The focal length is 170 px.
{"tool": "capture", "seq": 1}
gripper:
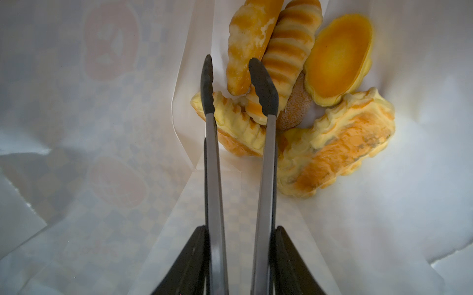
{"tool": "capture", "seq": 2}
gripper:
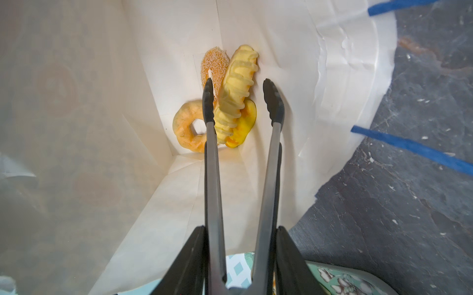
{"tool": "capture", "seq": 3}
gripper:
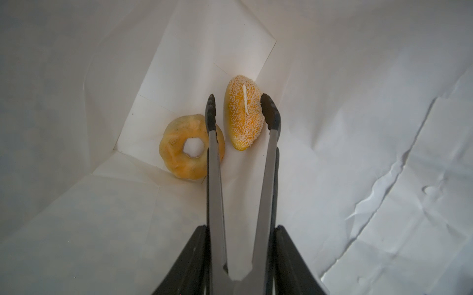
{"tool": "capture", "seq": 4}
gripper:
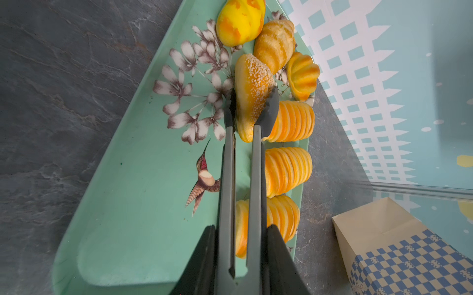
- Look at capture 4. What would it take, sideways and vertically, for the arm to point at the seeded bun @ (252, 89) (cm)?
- right 1.6 centimetres, then up 5.6 centimetres
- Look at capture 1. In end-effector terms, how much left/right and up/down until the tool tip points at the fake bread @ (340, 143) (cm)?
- right 9.3 centimetres, then up 2.0 centimetres
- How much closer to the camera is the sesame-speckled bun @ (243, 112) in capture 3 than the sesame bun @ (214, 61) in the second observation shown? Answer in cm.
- 6.4 centimetres
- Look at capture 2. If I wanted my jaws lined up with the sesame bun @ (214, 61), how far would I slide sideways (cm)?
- left 3.5 centimetres
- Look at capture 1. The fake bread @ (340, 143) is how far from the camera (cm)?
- 15.0 centimetres
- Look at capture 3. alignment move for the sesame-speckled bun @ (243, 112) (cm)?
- right 0.7 centimetres, then up 3.1 centimetres
